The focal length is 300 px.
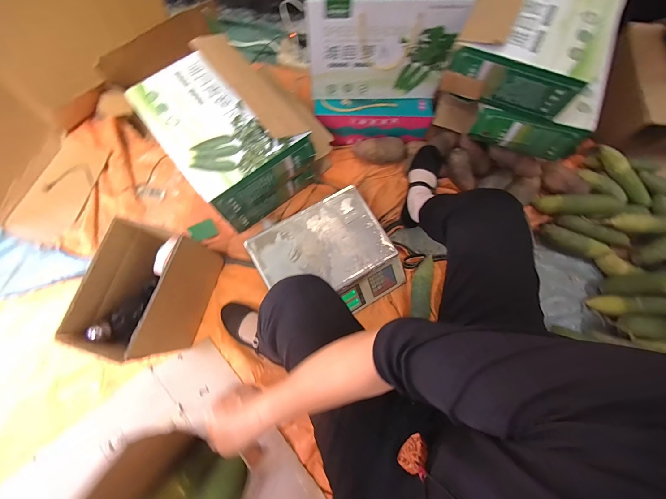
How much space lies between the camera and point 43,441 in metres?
0.750

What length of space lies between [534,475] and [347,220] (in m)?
0.669

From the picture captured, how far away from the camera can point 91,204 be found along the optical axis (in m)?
0.885

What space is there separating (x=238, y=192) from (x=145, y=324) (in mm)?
319

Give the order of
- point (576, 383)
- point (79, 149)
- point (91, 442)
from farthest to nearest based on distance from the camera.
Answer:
point (79, 149), point (91, 442), point (576, 383)

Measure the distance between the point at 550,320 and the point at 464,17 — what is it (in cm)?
79.9

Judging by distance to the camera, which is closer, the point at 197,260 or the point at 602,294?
the point at 197,260

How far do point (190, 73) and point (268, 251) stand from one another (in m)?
0.451

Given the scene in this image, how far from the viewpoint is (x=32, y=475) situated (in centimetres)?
71.9

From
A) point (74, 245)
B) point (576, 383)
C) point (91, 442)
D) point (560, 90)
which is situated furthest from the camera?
point (74, 245)

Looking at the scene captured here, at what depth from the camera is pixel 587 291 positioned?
897mm

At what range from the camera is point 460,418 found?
0.808 feet

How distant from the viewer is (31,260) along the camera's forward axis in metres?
0.842

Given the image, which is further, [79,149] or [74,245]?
[79,149]

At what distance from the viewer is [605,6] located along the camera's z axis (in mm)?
617

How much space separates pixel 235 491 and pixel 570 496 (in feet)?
1.779

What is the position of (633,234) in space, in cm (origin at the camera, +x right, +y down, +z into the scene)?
(89.4, -4.5, 90.0)

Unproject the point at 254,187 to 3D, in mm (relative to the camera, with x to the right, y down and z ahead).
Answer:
(-178, -141, 685)

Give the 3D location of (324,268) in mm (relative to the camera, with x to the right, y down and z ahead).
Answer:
(-22, 48, 766)

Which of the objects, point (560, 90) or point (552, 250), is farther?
point (552, 250)

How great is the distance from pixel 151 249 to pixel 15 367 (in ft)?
1.659

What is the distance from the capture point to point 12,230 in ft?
2.808

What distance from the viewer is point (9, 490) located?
713mm
